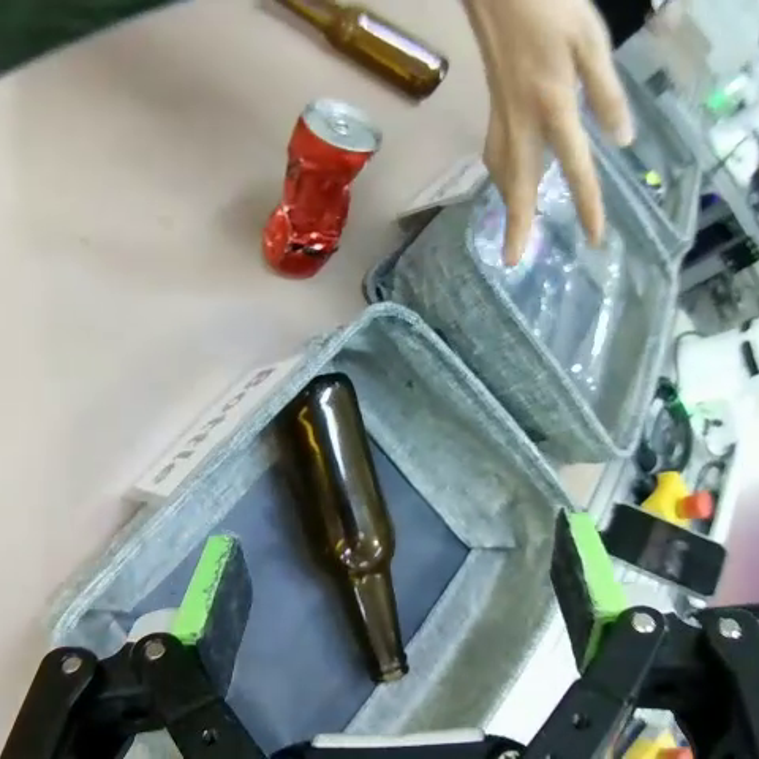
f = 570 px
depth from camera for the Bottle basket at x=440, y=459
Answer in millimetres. Maybe 403 millimetres.
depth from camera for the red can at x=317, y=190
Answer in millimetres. Maybe 339 millimetres.
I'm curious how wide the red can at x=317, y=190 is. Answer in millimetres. Probably around 43 millimetres.
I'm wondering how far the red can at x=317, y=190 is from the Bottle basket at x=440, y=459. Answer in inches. Around 8.1 inches.
